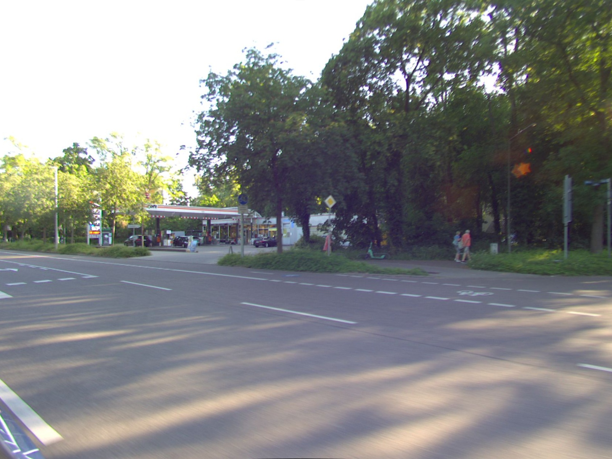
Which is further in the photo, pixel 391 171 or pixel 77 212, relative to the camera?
pixel 77 212

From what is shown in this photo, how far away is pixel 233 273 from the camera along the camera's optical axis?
15282 millimetres

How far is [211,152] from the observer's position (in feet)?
50.4

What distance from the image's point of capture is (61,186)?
43.7 metres

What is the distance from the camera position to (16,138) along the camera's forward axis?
69.7 meters

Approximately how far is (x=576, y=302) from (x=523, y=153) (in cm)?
2065

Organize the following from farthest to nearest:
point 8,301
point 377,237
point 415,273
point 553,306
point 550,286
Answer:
point 377,237 > point 415,273 > point 550,286 > point 8,301 > point 553,306

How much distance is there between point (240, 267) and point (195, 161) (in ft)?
18.4

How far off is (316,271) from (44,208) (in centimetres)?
3887

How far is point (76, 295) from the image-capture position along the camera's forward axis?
363 inches

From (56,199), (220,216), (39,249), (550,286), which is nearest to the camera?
(550,286)

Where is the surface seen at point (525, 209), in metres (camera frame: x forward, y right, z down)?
(25.37, 14.55, -1.30)

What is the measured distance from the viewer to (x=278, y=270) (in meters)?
16.6

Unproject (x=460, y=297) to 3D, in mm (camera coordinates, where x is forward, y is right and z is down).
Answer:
(8922, 3602, 1542)

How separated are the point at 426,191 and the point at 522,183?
8.52m

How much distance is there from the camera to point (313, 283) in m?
11.7

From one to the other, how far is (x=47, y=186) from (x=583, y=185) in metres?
48.2

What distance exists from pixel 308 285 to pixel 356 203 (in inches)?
640

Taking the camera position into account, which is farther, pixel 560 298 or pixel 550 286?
pixel 550 286

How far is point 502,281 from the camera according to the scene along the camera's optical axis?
12.6 m

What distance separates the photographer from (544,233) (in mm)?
29392

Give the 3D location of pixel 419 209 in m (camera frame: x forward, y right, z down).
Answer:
(30.98, 9.19, -1.59)
